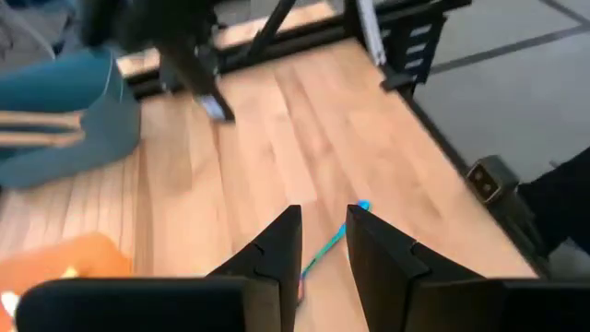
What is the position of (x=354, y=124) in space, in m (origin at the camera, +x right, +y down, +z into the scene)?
(0.097, -0.074, 0.507)

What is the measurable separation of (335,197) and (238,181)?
0.506 feet

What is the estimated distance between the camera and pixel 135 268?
15.98 inches

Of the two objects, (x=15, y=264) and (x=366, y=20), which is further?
(x=366, y=20)

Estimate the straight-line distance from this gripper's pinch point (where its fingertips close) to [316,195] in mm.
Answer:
329

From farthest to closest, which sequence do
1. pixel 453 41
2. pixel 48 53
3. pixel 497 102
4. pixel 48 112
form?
pixel 48 53, pixel 453 41, pixel 497 102, pixel 48 112

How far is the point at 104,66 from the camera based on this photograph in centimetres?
54.4

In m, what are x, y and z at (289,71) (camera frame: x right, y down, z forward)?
(-0.015, -0.200, 0.615)

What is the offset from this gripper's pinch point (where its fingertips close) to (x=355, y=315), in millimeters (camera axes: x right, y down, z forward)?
(56, 149, 229)

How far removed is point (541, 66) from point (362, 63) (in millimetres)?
1766

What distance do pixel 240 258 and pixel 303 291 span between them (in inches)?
12.64

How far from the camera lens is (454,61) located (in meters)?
1.85

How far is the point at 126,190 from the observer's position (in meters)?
0.49

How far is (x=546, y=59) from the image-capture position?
176.2cm

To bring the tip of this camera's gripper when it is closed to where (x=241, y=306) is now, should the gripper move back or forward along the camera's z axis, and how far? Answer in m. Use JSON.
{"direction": "back", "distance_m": 0.074}

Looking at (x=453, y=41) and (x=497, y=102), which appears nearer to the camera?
(x=497, y=102)

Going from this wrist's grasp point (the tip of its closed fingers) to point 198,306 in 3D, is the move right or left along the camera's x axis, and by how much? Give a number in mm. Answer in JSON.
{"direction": "left", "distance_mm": 22}

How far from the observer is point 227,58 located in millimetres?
633

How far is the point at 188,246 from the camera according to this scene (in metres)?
0.41

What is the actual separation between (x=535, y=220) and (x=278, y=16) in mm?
530

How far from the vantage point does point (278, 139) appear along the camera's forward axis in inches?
20.04

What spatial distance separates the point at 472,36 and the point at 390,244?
2.40 m

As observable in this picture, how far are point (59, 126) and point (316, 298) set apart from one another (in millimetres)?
527

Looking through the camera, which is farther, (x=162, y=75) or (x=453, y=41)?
(x=453, y=41)

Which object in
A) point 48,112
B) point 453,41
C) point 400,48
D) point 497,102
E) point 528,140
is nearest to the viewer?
point 48,112

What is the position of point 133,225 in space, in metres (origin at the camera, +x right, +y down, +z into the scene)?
(-0.248, 0.086, 0.447)

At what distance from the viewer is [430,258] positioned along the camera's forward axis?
66 millimetres
